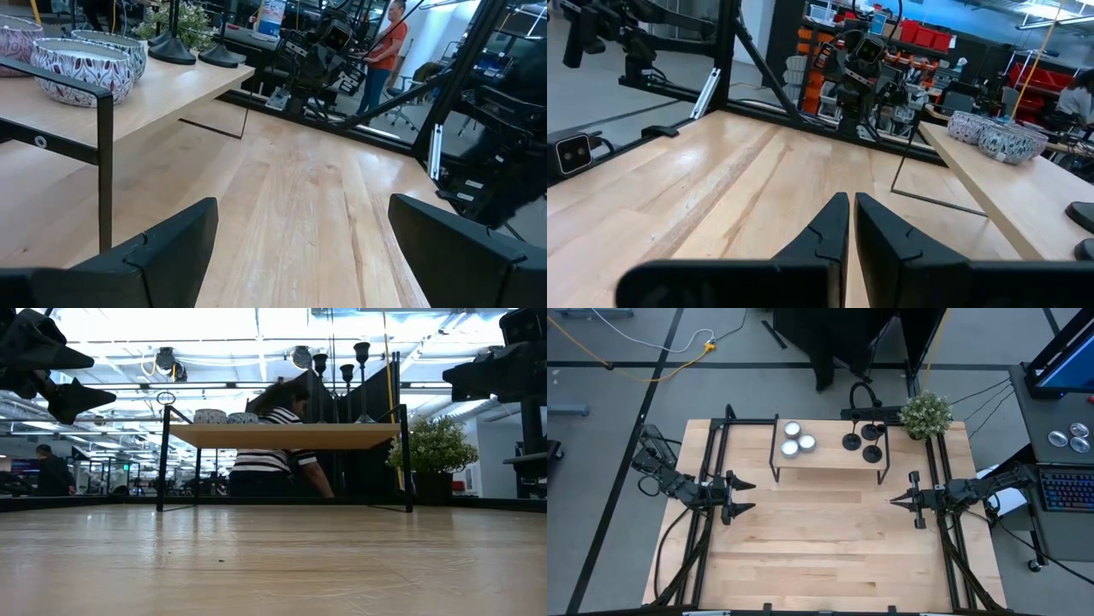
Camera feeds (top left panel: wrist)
What distance is the candle tins at [81, 63] from the camera at?
Options: 0.022 m | 0.178 m | 0.089 m | 0.044 m
0.178 m
Lateral offset, tool tip to the candle tins at [81, 63]?
Options: 0.137 m left | 0.137 m right
0.137 m left
Measure how far the candle tins at [81, 63] sits above or below the gripper's centerline in the wrist view.
Options: 0.052 m down | 0.052 m up
0.052 m up
